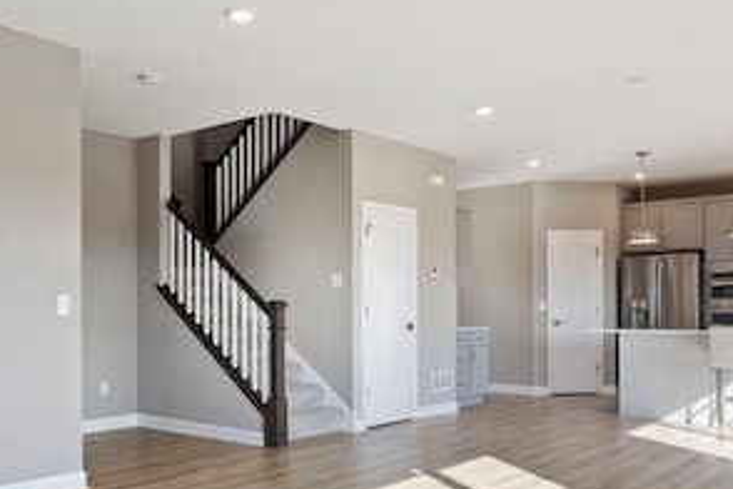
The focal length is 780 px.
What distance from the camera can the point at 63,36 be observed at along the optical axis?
15.2 ft

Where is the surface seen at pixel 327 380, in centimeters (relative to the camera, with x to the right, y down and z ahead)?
(-37, 126, 707)

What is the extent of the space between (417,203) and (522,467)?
129 inches

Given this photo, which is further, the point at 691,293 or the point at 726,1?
the point at 691,293

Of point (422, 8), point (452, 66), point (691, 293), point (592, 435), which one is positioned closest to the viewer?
point (422, 8)

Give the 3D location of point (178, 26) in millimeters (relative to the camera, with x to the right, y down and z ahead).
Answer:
(-1082, -1226, 4517)

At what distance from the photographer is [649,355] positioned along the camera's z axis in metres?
7.81

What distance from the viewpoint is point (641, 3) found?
4384 mm

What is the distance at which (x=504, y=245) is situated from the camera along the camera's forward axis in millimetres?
10366

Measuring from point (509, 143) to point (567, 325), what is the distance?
3111 mm

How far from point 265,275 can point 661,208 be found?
540cm

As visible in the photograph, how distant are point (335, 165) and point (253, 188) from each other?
42.4 inches

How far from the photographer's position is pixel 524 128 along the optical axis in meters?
7.28

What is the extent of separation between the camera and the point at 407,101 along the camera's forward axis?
623cm

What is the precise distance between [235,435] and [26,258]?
8.56 ft

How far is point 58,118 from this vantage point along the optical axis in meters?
4.71

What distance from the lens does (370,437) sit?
6520 mm

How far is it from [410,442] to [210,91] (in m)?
3.17

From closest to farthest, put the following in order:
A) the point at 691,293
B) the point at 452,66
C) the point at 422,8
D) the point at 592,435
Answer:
1. the point at 422,8
2. the point at 452,66
3. the point at 592,435
4. the point at 691,293

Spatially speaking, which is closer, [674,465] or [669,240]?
[674,465]

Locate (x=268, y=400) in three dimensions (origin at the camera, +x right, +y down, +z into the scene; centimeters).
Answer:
(-81, 127, 618)

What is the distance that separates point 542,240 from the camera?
33.3ft

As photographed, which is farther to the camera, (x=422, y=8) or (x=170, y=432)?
(x=170, y=432)
